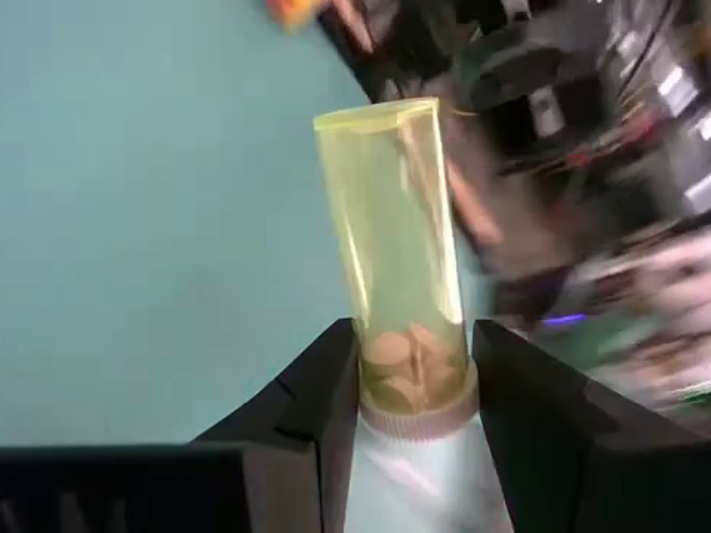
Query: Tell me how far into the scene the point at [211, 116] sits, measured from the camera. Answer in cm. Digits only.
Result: 40.1
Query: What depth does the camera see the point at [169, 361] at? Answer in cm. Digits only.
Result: 28.3
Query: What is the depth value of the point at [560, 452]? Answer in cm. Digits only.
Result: 6.7
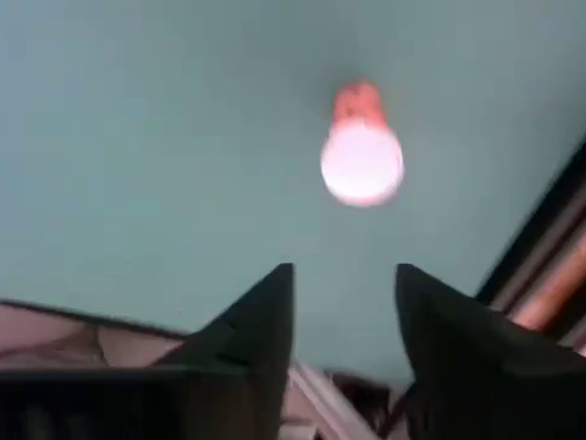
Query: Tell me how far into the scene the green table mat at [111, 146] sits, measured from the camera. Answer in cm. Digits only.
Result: 19.5
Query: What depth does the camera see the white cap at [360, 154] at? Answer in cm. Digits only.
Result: 12.2
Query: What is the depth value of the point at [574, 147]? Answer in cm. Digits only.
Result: 16.7
